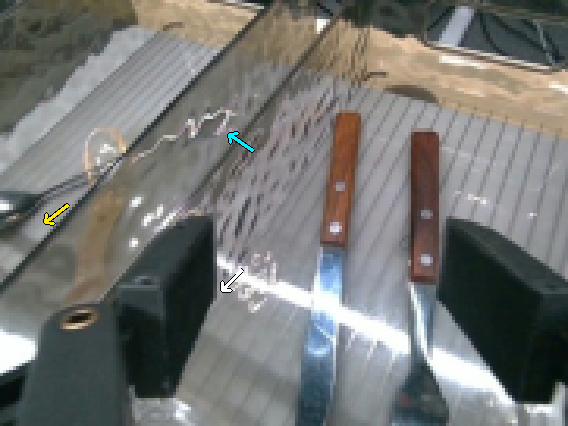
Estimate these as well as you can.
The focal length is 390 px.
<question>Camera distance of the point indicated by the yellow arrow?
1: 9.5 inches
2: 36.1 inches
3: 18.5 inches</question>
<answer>1</answer>
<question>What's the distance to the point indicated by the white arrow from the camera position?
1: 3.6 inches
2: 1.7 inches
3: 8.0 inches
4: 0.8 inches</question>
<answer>3</answer>
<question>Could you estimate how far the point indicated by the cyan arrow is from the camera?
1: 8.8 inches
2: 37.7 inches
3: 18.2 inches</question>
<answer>1</answer>
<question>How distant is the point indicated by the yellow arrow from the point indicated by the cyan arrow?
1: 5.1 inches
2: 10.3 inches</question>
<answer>1</answer>
